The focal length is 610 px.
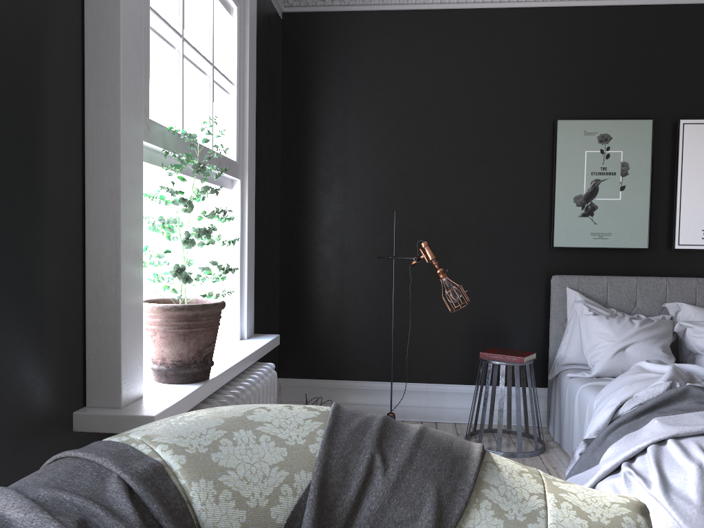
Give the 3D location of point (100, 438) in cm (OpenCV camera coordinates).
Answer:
(-95, 61, 230)

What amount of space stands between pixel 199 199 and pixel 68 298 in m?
0.83

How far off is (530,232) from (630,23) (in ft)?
6.16

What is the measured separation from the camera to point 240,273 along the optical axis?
3774mm

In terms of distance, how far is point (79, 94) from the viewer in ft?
6.93

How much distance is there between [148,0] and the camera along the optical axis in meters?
2.39

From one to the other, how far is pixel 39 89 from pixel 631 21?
4765 millimetres

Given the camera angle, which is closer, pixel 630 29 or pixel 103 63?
pixel 103 63

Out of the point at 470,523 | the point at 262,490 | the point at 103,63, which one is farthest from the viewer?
the point at 103,63

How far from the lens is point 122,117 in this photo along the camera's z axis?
213 centimetres

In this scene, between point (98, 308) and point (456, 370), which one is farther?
point (456, 370)

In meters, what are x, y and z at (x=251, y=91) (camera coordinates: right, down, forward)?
(-0.63, -1.16, 3.81)

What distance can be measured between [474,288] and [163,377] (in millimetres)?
3256

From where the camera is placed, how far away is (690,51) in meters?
4.97

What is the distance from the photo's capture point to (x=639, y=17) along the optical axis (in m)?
5.00

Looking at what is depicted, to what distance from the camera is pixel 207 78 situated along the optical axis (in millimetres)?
3164

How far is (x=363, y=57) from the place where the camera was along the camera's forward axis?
5.23 metres

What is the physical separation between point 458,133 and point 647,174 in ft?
5.17

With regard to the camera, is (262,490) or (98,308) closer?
(262,490)

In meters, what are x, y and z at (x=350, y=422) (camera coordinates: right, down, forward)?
(0.00, 0.32, 1.35)

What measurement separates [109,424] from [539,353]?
3.94m

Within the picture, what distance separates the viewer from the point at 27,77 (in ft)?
5.99

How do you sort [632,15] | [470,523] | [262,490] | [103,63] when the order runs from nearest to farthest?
[262,490] < [470,523] < [103,63] < [632,15]
